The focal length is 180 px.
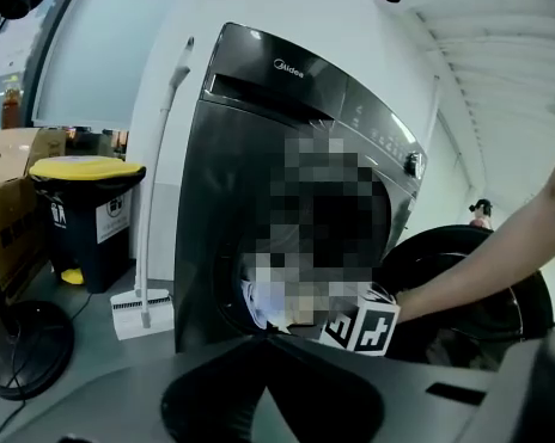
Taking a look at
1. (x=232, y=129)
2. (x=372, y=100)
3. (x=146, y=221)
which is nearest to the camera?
(x=232, y=129)

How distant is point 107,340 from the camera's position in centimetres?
39.0

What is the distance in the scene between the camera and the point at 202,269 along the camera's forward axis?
0.935 feet

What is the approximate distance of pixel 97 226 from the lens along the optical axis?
494mm

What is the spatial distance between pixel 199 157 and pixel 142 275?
45.6 cm

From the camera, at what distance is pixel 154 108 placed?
68.3cm

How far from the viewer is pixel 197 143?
0.717 feet

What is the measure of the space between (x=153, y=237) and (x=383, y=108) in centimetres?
91.7

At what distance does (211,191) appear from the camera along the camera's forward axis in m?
0.247

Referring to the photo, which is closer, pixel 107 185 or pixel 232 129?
pixel 232 129

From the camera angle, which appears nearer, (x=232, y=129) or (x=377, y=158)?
(x=232, y=129)

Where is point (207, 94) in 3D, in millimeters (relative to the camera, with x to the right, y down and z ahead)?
(-86, -166, 202)

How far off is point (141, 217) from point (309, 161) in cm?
46.4

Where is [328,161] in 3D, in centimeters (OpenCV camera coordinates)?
(8.4, -10.0, 29.4)

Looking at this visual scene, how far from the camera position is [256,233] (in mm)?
312

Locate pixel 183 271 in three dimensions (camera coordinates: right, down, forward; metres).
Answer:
(-0.159, 0.083, 0.274)

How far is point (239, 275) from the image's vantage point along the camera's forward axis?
1.095 ft

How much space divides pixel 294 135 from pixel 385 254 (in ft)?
1.389

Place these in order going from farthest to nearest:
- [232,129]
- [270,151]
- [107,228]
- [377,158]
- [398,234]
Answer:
[107,228]
[398,234]
[377,158]
[270,151]
[232,129]

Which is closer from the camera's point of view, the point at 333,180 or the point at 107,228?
the point at 333,180

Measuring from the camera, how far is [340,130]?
0.281 m

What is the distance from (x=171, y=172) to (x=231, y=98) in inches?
24.60

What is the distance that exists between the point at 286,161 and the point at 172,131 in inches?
31.05
